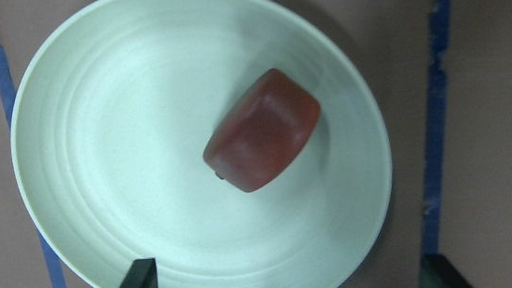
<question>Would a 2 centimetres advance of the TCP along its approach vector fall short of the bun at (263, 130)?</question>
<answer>yep</answer>
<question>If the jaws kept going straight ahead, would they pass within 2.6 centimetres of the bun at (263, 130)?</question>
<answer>nope</answer>
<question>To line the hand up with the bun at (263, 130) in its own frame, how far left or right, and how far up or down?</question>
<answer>left by 0.8 centimetres / up by 4.7 centimetres</answer>
